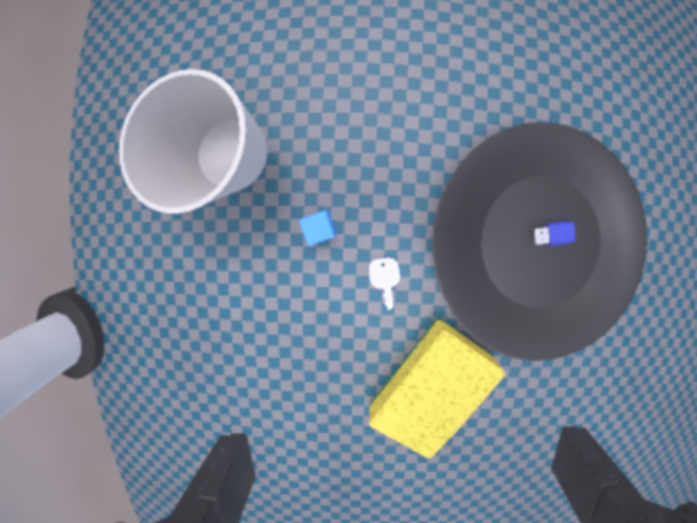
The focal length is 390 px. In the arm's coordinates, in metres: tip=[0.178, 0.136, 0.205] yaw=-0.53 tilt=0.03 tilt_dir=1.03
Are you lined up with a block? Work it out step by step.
Block: pixel (317, 228)
Where the gripper would land: (390, 307)
Offset right in the image ≈ -0.053 m
Offset up in the image ≈ 0.064 m
Image right, in the arm's axes = (cos(yaw), sin(yaw)) = (cos(-0.53), sin(-0.53)) = (0.863, -0.506)
Image up, in the arm's axes = (-sin(yaw), cos(yaw)) = (0.506, 0.863)
Move = offset right × image right + offset up × image up = -0.053 × (0.863, -0.506) + 0.064 × (0.506, 0.863) = (-0.013, 0.082) m
Target = tip + move = (0.178, 0.136) + (-0.013, 0.082) = (0.165, 0.218) m
Length of the move = √((-0.013)² + 0.082²) = 0.083 m
Lined up (within 0.02 m)? 0.083 ≥ 0.02, so no
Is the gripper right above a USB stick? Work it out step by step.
USB stick: pixel (555, 233)
Where the gripper would land: (390, 307)
Offset right in the image ≈ 0.130 m
Offset up in the image ≈ 0.063 m
Image right, in the arm's axes = (cos(yaw), sin(yaw)) = (cos(-0.53), sin(-0.53)) = (0.863, -0.506)
Image up, in the arm's axes = (-sin(yaw), cos(yaw)) = (0.506, 0.863)
Move = offset right × image right + offset up × image up = 0.130 × (0.863, -0.506) + 0.063 × (0.506, 0.863) = (0.144, -0.011) m
Target = tip + move = (0.178, 0.136) + (0.144, -0.011) = (0.322, 0.125) m
Length of the move = √(0.144² + (-0.011)²) = 0.144 m
Lined up (within 0.02 m)? 0.144 ≥ 0.02, so no
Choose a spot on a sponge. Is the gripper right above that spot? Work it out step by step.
Sponge: pixel (433, 390)
Where the gripper would land: (390, 307)
Offset right in the image ≈ 0.033 m
Offset up in the image ≈ -0.057 m
Image right, in the arm's axes = (cos(yaw), sin(yaw)) = (cos(-0.53), sin(-0.53)) = (0.863, -0.506)
Image up, in the arm's axes = (-sin(yaw), cos(yaw)) = (0.506, 0.863)
Move = offset right × image right + offset up × image up = 0.033 × (0.863, -0.506) + (-0.057) × (0.506, 0.863) = (0.000, -0.066) m
Target = tip + move = (0.178, 0.136) + (0.000, -0.066) = (0.178, 0.070) m
Length of the move = √(0.000² + (-0.066)²) = 0.066 m
Lined up (within 0.02 m)? 0.066 ≥ 0.02, so no
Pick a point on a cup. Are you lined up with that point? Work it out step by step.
Cup: pixel (189, 143)
Where the gripper would land: (390, 307)
Offset right in the image ≈ -0.153 m
Offset up in the image ≈ 0.134 m
Image right, in the arm's axes = (cos(yaw), sin(yaw)) = (cos(-0.53), sin(-0.53)) = (0.863, -0.506)
Image up, in the arm's axes = (-sin(yaw), cos(yaw)) = (0.506, 0.863)
Move = offset right × image right + offset up × image up = -0.153 × (0.863, -0.506) + 0.134 × (0.506, 0.863) = (-0.064, 0.193) m
Target = tip + move = (0.178, 0.136) + (-0.064, 0.193) = (0.114, 0.329) m
Length of the move = √((-0.064)² + 0.193²) = 0.203 m
Lined up (within 0.02 m)? 0.203 ≥ 0.02, so no
